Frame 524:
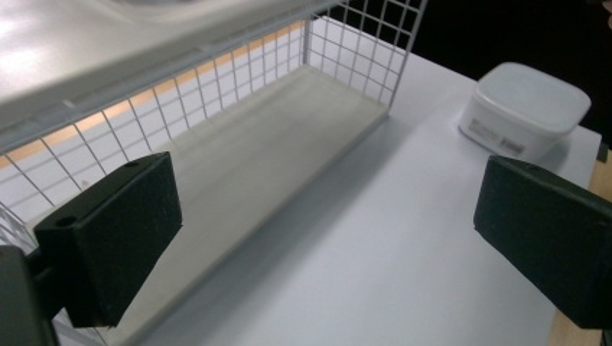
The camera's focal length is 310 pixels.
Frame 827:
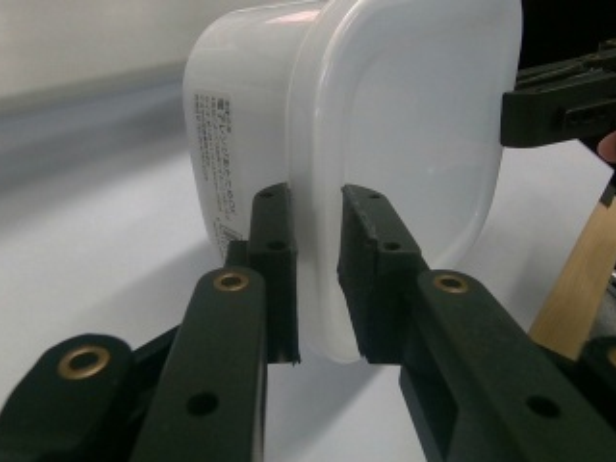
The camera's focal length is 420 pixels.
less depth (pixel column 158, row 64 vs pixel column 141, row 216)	Pixel column 141, row 216
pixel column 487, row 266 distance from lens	272 mm
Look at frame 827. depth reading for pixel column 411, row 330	81 mm
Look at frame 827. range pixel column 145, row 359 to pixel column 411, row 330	48 mm
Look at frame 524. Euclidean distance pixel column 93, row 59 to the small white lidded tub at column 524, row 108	409 mm
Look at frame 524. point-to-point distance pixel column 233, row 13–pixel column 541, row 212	151 mm
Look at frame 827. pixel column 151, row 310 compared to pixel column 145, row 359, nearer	Pixel column 145, row 359
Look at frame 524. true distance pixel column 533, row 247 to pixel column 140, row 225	95 mm
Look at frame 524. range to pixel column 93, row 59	120 mm
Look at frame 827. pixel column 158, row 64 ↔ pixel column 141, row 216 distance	96 mm
